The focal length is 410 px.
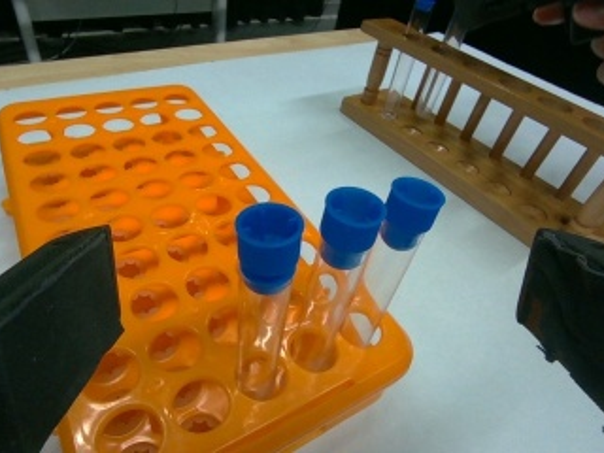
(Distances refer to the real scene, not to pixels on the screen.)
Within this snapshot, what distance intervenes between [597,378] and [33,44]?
181.5cm

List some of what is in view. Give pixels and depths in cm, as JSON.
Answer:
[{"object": "orange rack", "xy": [114, 178], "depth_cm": 20.6}]

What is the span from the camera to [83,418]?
0.12m

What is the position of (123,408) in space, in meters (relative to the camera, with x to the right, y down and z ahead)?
(-0.056, 0.057, 0.125)

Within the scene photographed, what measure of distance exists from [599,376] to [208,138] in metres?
0.22

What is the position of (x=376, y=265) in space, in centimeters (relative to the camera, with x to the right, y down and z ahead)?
(2.5, 1.3, 14.0)

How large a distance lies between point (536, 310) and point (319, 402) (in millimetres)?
82

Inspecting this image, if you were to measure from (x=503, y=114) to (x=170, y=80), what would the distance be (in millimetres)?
355

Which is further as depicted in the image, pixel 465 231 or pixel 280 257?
pixel 465 231

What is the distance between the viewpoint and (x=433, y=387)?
0.671ft

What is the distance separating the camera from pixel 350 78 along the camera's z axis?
0.47 m

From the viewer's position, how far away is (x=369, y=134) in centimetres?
38.2

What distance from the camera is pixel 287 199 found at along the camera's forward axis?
21.7cm

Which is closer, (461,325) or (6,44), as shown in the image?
(461,325)

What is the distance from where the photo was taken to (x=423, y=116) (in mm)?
392

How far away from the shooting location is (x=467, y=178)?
1.068 ft

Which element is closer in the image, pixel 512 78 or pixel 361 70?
pixel 512 78

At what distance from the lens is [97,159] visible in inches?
8.44
